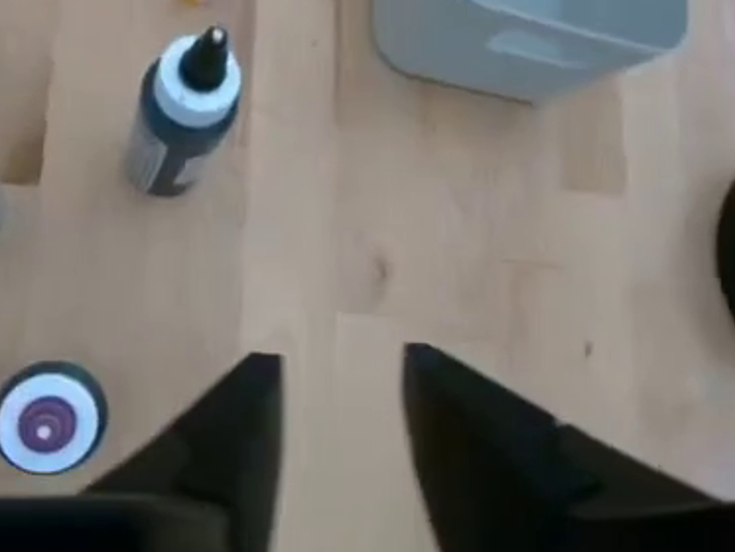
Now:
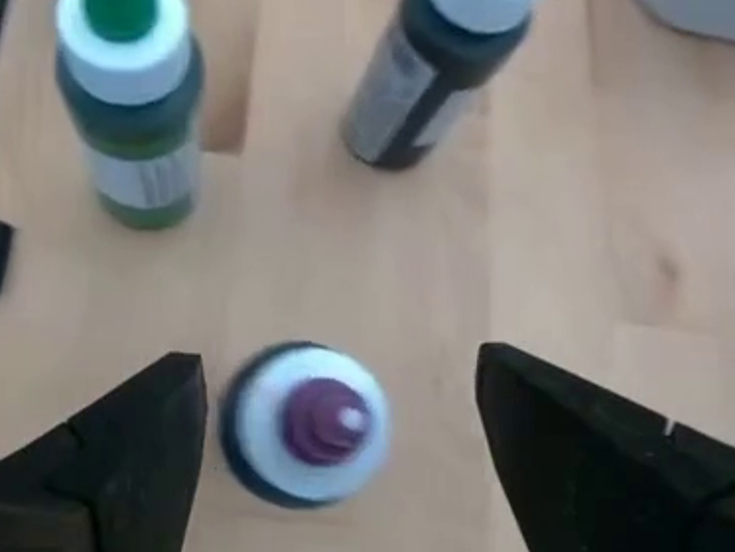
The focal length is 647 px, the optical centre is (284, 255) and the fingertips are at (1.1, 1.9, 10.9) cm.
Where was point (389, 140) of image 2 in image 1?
[152, 182]
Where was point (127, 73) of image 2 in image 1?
out of view
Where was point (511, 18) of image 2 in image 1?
[213, 118]
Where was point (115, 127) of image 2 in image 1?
out of view
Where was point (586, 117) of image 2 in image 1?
[327, 148]
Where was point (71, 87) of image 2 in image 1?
out of view
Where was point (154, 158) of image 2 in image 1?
out of view
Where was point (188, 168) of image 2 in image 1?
out of view
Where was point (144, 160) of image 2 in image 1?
out of view
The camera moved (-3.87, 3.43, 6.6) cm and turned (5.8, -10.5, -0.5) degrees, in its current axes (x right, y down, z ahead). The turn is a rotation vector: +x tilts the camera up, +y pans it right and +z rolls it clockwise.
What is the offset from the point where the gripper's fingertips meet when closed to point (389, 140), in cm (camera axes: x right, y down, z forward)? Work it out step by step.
In image 1: (152, 182)
Lens distortion: small
Without the rotation = (152, 182) rotated by (-5.8, 10.5, 0.5) degrees = (273, 248)
Disparity in x = 273 - 389 = -116 px
Pixels from centre = 273 - 284 = -11 px
Depth = (focal length · move right - pixels from centre · move ahead) / disparity = (647 · (-3.87) - (-11) · 6.6) / (-116) = (-2503.89 - (-72.6)) / (-116) = -2431.29 / (-116) = 21.0 cm
Right of the camera = (x - centre x) · depth / focal length = (389 - 284) · 21.0 / 647 = 3.4 cm
Down from the camera = (y - centre y) · depth / focal length = (140 - 255) · 21.0 / 647 = -3.7 cm
From the fingertips = (right, down, depth) - fingertips = (3.4, -3.7, 21.0) - (1.1, 1.9, 10.9) = (2.3, -5.6, 10.1) cm
Is that point where the fingertips would close? no
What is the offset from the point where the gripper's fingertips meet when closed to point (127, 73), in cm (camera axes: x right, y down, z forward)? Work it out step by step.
In image 1: out of view, so can't triangulate
Depth ≈ 13.2 cm
Right of the camera = (x - centre x) · depth / focal length = (127 - 284) · 13.2 / 647 = -3.2 cm
Down from the camera = (y - centre y) · depth / focal length = (73 - 255) · 13.2 / 647 = -3.7 cm
From the fingertips = (right, down, depth) - fingertips = (-3.2, -3.7, 13.2) - (1.1, 1.9, 10.9) = (-4.3, -5.6, 2.3) cm
Is that point where the fingertips would close? no
